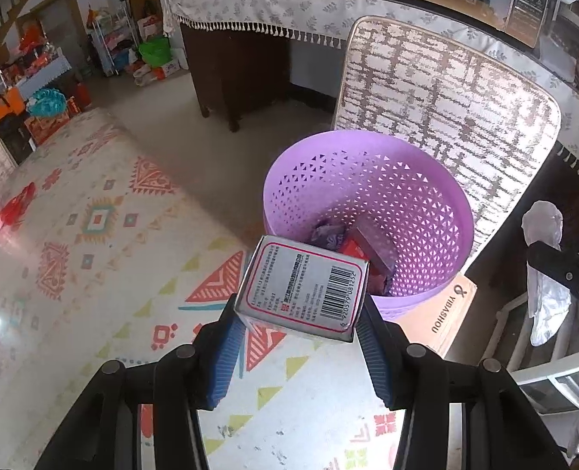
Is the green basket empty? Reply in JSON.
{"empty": false, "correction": "The basket is purple, not green, and it has a few items in it."}
Distance of the table at (286, 18) from the lens? I need it in cm.
71.5
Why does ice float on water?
Ice floats because it is less dense than liquid water.
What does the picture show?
A gripper holds a small box with a barcode above a table with a patterned cloth, near a round basket holding a few items.
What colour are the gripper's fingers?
Black
How far does the point at (101, 255) lie from the point of view of this shot? I need it in cm.
23.5
